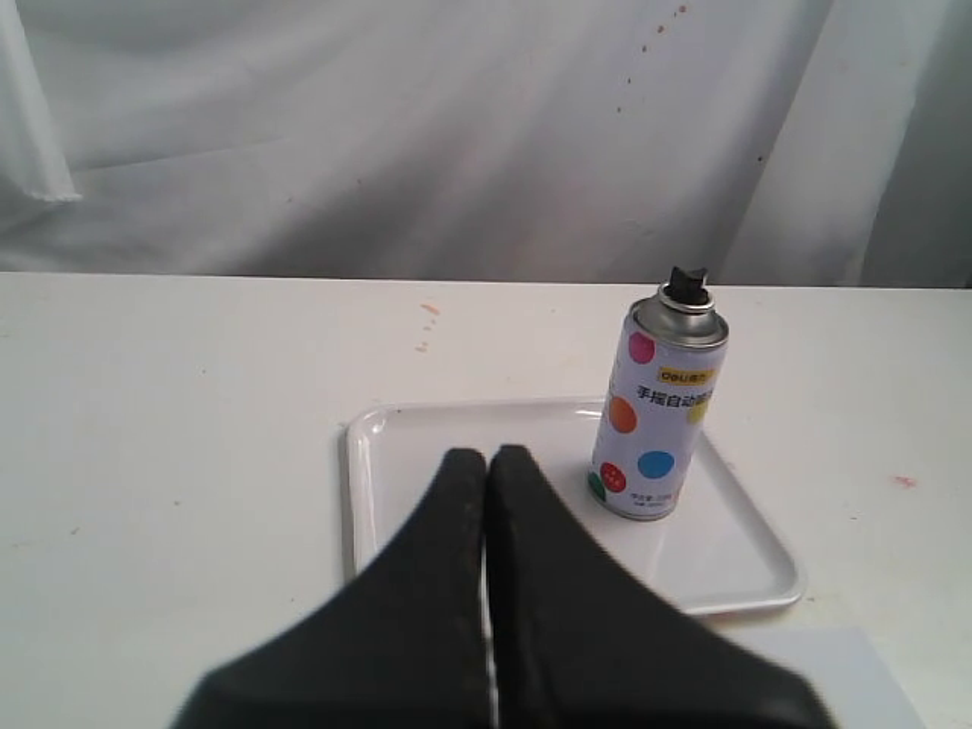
### Relative to the hand, does the paper located at 851,669 fall on the left or right?
Right.

### Compute the lateral displacement of the spray can located at 656,419 from the center of the fingertips.
Right by 0.102 meters.

### How far ahead of your fingertips is the spray can located at 656,419, counting only the way the gripper faces?
About 0.299 meters.

